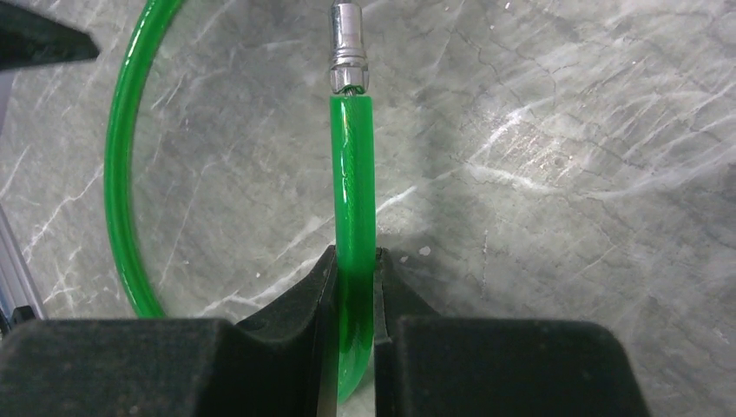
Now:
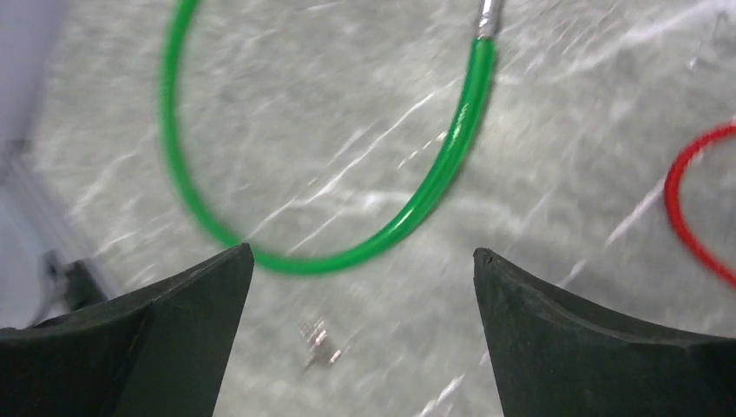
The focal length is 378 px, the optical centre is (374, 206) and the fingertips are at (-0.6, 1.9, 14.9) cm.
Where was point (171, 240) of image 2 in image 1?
[110, 306]
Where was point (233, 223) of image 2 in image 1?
[171, 305]
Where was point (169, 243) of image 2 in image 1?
[108, 310]
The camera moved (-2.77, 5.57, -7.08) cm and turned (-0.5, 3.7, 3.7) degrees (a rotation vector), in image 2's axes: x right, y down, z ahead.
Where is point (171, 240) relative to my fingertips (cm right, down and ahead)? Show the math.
In image 1: (110, 306)
Lens distortion: small
Corrected for the turn = (110, 306) rotated by (0.5, -3.7, -3.7) degrees = (80, 326)
Parallax in x = 80 - 171 = -91 px
Pixels from centre = 80 - 374 = -294 px
Depth = (focal length * move right - pixels from centre * move ahead) / parallax = (378 * (-2.77) - (-294) * (-7.08)) / (-91) = (-1047.06 - 2081.52) / (-91) = -3128.58 / (-91) = 34.4 cm
Right of the camera ≈ -18.7 cm
Down from the camera ≈ 3.1 cm
Offset = (right, down, depth) - fingertips = (-18.7, 3.1, 34.4) - (-0.6, 1.9, 14.9) = (-18.1, 1.2, 19.5) cm
Would the fingertips close on that exact spot? no
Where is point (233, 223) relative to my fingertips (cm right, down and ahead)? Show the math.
In image 1: (171, 305)
Lens distortion: small
Corrected for the turn = (171, 305) rotated by (0.5, -3.7, -3.7) degrees = (146, 319)
Parallax in y = 319 - 223 = 96 px
Pixels from centre = 319 - 206 = 113 px
Depth = (focal length * move down - pixels from centre * move ahead) / parallax = (378 * 5.57 - 113 * (-7.08)) / 96 = (2105.46 - (-800.04)) / 96 = 2905.5 / 96 = 30.3 cm
Right of the camera = (x - centre x) * depth / focal length = (233 - 374) * 30.3 / 378 = -11.3 cm
Down from the camera = (y - centre y) * depth / focal length = (223 - 206) * 30.3 / 378 = 1.4 cm
Offset = (right, down, depth) - fingertips = (-11.3, 1.4, 30.3) - (-0.6, 1.9, 14.9) = (-10.7, -0.5, 15.4) cm
Would the fingertips close on that exact spot? no
